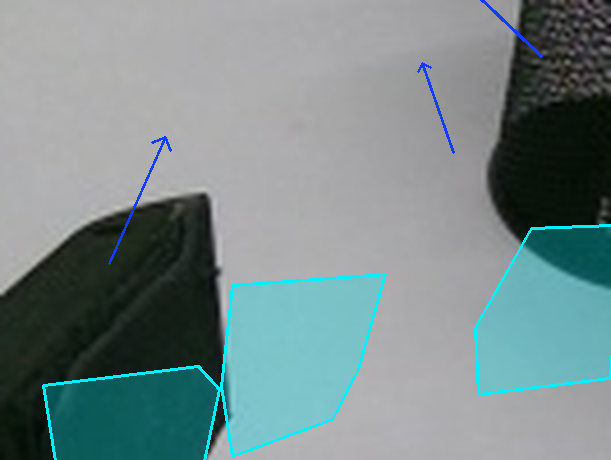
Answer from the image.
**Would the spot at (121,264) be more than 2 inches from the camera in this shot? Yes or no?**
yes

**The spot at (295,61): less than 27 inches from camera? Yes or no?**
yes

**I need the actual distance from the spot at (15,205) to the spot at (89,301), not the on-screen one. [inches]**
7.9 inches

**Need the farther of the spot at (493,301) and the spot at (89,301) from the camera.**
the spot at (493,301)

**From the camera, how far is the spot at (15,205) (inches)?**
11.0 inches

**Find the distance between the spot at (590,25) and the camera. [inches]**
8.6 inches

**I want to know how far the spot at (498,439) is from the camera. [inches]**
8.8 inches

